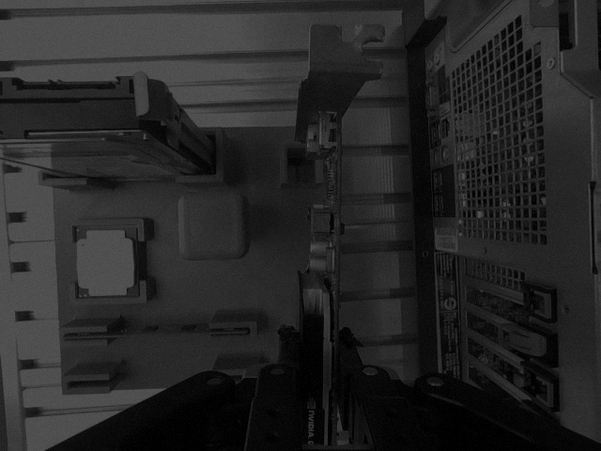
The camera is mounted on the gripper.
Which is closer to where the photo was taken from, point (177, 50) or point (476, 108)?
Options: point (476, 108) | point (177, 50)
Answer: point (476, 108)
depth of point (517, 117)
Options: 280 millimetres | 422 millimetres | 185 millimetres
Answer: 185 millimetres
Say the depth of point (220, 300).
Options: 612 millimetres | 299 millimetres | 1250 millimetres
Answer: 299 millimetres
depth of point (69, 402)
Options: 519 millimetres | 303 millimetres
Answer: 303 millimetres
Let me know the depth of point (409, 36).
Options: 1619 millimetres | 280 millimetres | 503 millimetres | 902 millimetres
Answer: 280 millimetres
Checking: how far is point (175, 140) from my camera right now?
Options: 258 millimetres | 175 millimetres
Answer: 175 millimetres
